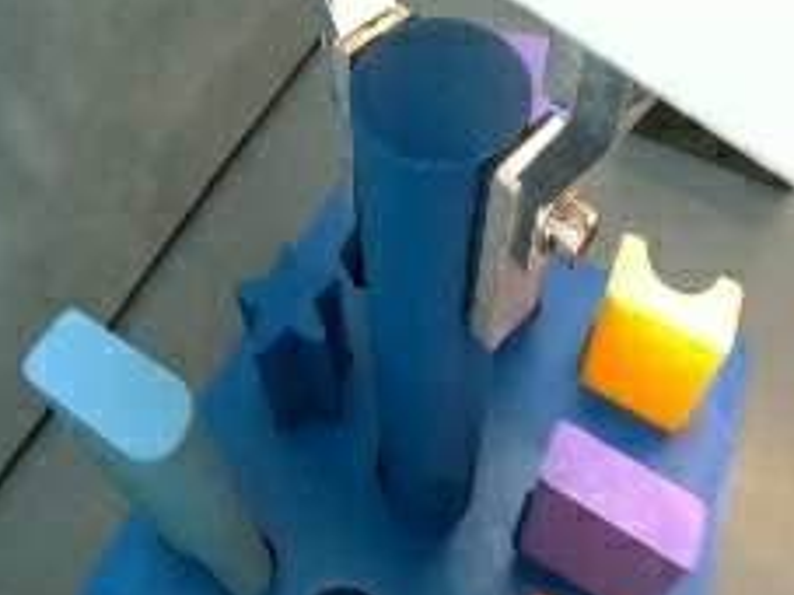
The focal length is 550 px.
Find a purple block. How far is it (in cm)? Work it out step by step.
Location: (599, 519)
Endpoints: (576, 582), (643, 467)
Size in the image = sqrt((643 - 576)^2 + (582 - 467)^2) = 133 px
Real size ≈ 4.8 cm
Depth = focal length * real size / size in the image = 550 * 4.8 / 133 = 19.8 cm
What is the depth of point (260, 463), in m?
0.25
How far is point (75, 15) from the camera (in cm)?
33.9
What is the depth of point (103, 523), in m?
0.29
